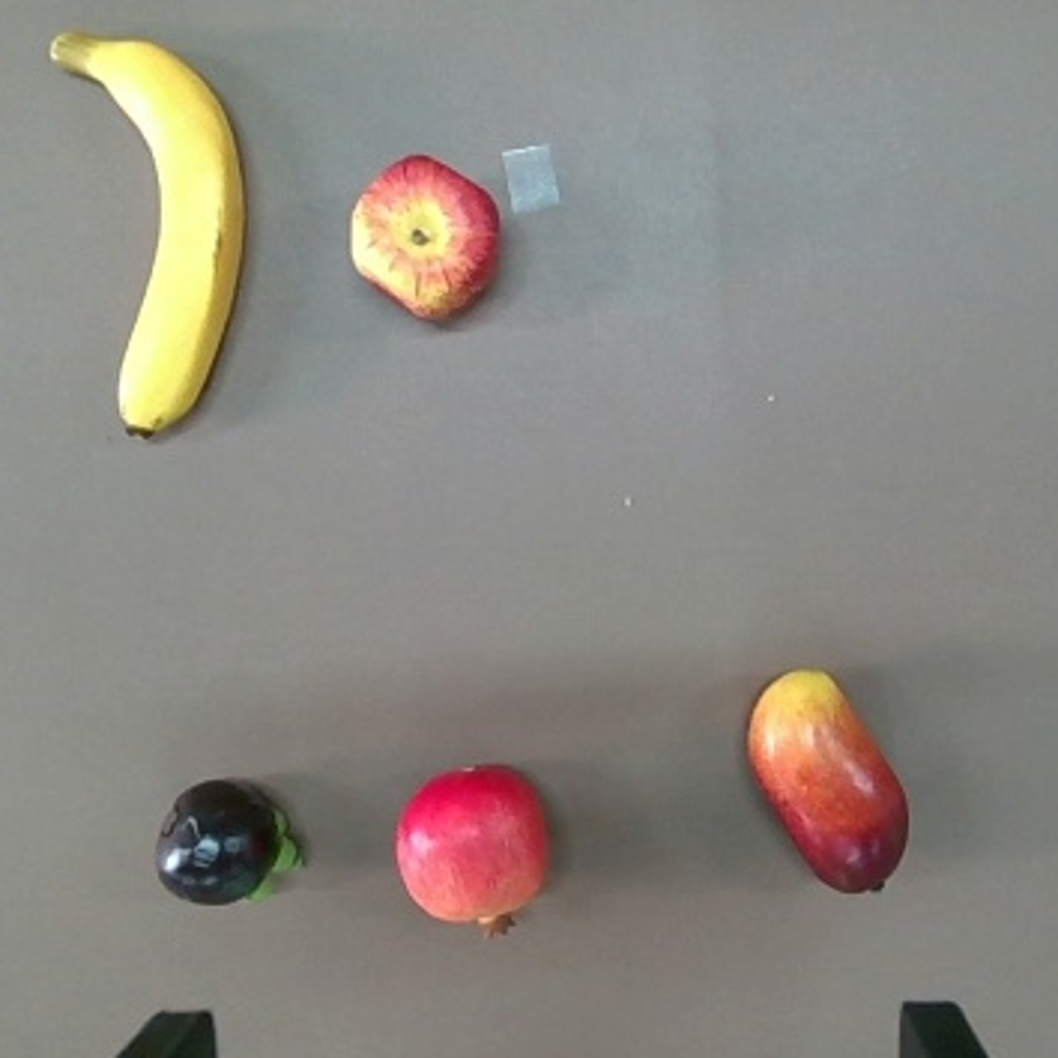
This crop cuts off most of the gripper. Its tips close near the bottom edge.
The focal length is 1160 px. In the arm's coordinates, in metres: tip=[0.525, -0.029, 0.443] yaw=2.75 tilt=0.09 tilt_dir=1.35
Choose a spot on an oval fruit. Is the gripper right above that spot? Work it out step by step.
Oval fruit: at (832, 790)
Going straight down, the gripper lands at: (607, 564)
Gap right in the picture ≈ 0.109 m
Gap up in the picture ≈ -0.107 m
Picture right, in the arm's axes = (cos(yaw), sin(yaw)) = (cos(2.75), sin(2.75)) = (-0.924, 0.382)
Picture up, in the arm's axes = (-sin(yaw), cos(yaw)) = (-0.382, -0.924)
Move = gap right × picture right + gap up × picture up = 0.109 × (-0.924, 0.382) + (-0.107) × (-0.382, -0.924) = (-0.060, 0.141) m
New position = tip + move = (0.525, -0.029) + (-0.060, 0.141) = (0.465, 0.112) m
Length of the move = √((-0.060)² + 0.141²) = 0.153 m
Lined up (within 0.02 m)? 0.153 ≥ 0.02, so no
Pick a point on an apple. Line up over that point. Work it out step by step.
Apple: at (422, 216)
Going straight down, the gripper lands at: (607, 564)
Gap right in the picture ≈ -0.080 m
Gap up in the picture ≈ 0.168 m
Picture right, in the arm's axes = (cos(yaw), sin(yaw)) = (cos(2.75), sin(2.75)) = (-0.924, 0.382)
Picture up, in the arm's axes = (-sin(yaw), cos(yaw)) = (-0.382, -0.924)
Move = gap right × picture right + gap up × picture up = -0.080 × (-0.924, 0.382) + 0.168 × (-0.382, -0.924) = (0.010, -0.186) m
New position = tip + move = (0.525, -0.029) + (0.010, -0.186) = (0.535, -0.215) m
Length of the move = √(0.010² + (-0.186)²) = 0.186 m
Lined up before the move (within 0.02 m)? 0.186 ≥ 0.02, so no
